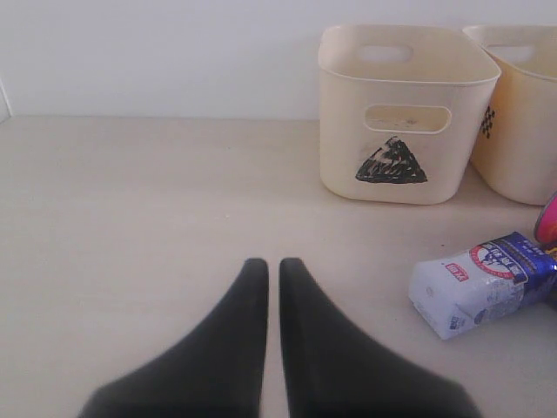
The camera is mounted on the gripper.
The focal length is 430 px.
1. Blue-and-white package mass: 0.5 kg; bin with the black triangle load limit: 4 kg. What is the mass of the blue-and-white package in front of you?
0.5 kg
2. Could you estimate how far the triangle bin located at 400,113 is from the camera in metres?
about 0.519m
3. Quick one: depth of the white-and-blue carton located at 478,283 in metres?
about 0.319m
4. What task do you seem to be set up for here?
Sorting items into bins
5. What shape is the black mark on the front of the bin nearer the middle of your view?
It is a triangle.
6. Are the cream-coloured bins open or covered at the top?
Open
